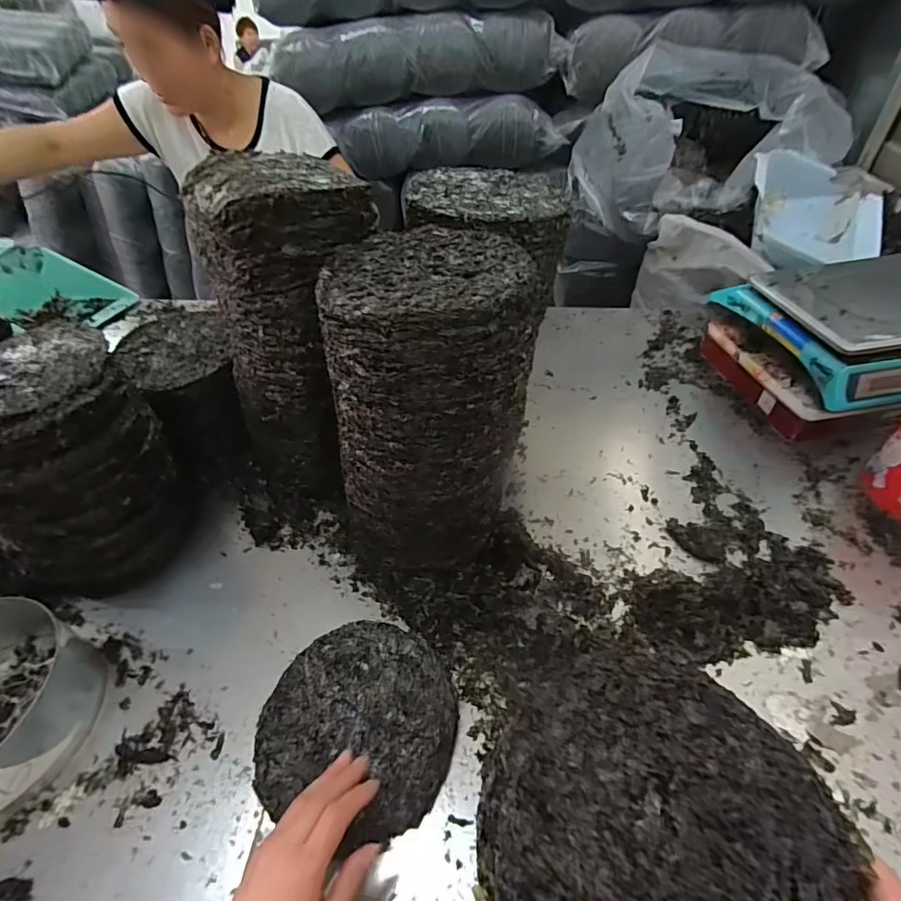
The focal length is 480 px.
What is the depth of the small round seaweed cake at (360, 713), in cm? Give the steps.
Edge pixels: (350, 622), (348, 856)
Physical size ≈ 23.8 cm
Size in the image = √((350 - 348)² + (856 - 622)²) = 234 px
Depth = focal length · physical size / size in the image = 480 · 23.8 / 234 = 48.8 cm
